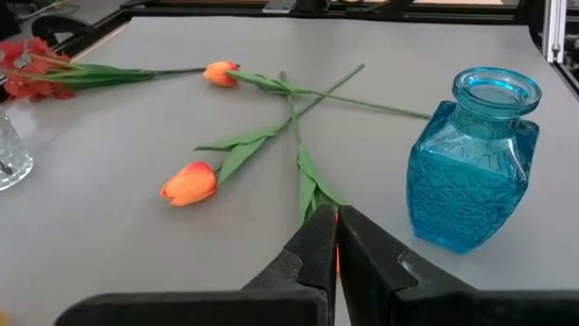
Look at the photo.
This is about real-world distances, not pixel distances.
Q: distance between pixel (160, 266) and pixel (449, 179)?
About 21.7 centimeters.
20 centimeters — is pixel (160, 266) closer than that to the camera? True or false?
False.
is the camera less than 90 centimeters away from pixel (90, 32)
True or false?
True.
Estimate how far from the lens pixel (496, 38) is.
About 52.2 centimeters.
